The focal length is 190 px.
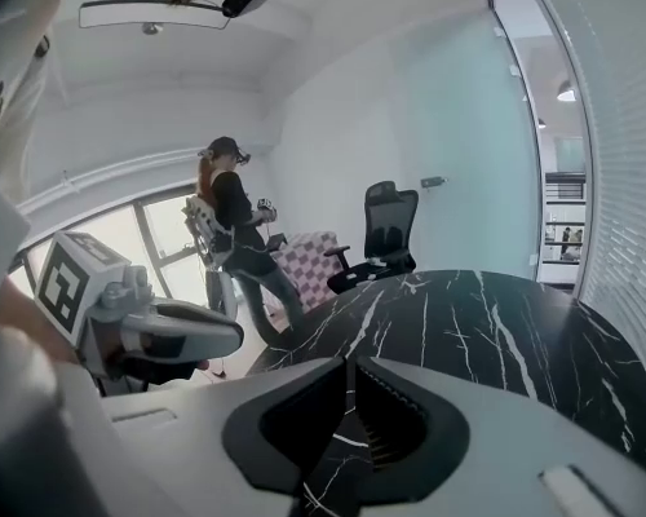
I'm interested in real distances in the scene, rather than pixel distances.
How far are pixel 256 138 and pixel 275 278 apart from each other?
2.268 meters

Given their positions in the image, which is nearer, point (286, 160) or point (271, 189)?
point (286, 160)

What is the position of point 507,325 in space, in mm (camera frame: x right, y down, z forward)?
(370, 137, 281)

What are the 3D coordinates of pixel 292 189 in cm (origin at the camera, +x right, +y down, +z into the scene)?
(-42.3, -93.1, 258.8)

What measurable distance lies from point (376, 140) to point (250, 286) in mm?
1606

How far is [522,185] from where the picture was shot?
89.6cm

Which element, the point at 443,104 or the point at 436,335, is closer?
the point at 436,335

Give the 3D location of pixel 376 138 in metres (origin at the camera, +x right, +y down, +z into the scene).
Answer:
(0.454, -1.086, 1.561)

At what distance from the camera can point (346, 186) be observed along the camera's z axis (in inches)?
77.36

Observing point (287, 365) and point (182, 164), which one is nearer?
point (287, 365)

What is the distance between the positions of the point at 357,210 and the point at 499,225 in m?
1.318

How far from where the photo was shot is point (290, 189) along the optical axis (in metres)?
2.623

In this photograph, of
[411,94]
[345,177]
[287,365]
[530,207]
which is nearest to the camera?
[287,365]

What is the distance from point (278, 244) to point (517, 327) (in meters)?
1.461

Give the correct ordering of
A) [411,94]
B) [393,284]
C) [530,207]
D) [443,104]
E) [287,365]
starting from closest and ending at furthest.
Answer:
[287,365] → [393,284] → [530,207] → [443,104] → [411,94]

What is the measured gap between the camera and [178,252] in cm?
253.5

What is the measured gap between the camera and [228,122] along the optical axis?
226.4cm

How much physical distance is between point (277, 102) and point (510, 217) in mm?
3032

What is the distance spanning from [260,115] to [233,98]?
46.4 cm

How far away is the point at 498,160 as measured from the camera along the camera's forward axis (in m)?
0.963

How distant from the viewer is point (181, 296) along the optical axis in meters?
2.566

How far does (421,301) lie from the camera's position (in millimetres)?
469

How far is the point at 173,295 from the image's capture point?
249.7 cm
